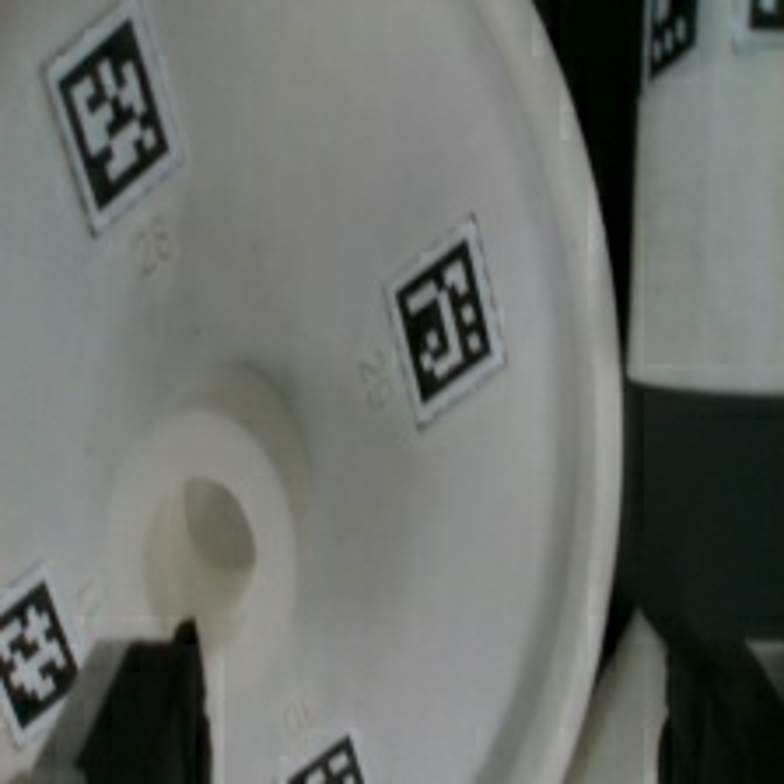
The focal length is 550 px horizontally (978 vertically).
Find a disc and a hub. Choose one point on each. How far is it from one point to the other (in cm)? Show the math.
Disc: at (334, 211), depth ≈ 13.4 cm
Hub: at (211, 533), depth ≈ 14.6 cm
Offset across the image ≈ 5.7 cm
Depth offset = 14.6 - 13.4 = 1.2 cm
Total distance = √(offset across the image² + depth offset²) = √(5.7² + 1.2²) = 5.8 cm
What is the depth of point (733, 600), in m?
0.156
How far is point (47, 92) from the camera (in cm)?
12.4
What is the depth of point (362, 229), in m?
0.135
